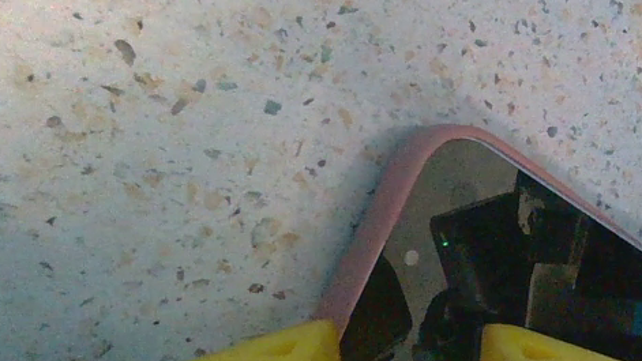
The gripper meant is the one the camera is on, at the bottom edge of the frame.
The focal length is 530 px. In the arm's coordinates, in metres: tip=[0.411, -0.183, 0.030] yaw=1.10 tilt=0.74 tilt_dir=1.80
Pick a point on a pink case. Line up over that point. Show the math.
Pink case: at (370, 226)
Spot straight below the gripper: (384, 339)
Gap right in the image ≈ -0.001 m
Gap up in the image ≈ 0.021 m
Image right, in the arm's axes = (cos(yaw), sin(yaw)) = (cos(1.10), sin(1.10)) = (0.454, 0.891)
Image up, in the arm's axes = (-sin(yaw), cos(yaw)) = (-0.891, 0.454)
Move = gap right · image right + gap up · image up = -0.001 · (0.454, 0.891) + 0.021 · (-0.891, 0.454) = (-0.019, 0.009) m
New position = tip + move = (0.411, -0.183) + (-0.019, 0.009) = (0.392, -0.174) m
Length of the move = √((-0.019)² + 0.009²) = 0.021 m
Already lined up (within 0.02 m)? 0.021 ≥ 0.02, so no
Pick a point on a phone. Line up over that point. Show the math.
Phone: at (563, 282)
Spot straight below the gripper: (384, 339)
Gap right in the image ≈ 0.046 m
Gap up in the image ≈ 0.005 m
Image right, in the arm's axes = (cos(yaw), sin(yaw)) = (cos(1.10), sin(1.10)) = (0.454, 0.891)
Image up, in the arm's axes = (-sin(yaw), cos(yaw)) = (-0.891, 0.454)
Move = gap right · image right + gap up · image up = 0.046 · (0.454, 0.891) + 0.005 · (-0.891, 0.454) = (0.016, 0.043) m
New position = tip + move = (0.411, -0.183) + (0.016, 0.043) = (0.427, -0.140) m
Length of the move = √(0.016² + 0.043²) = 0.046 m
Already lined up (within 0.02 m)? 0.046 ≥ 0.02, so no
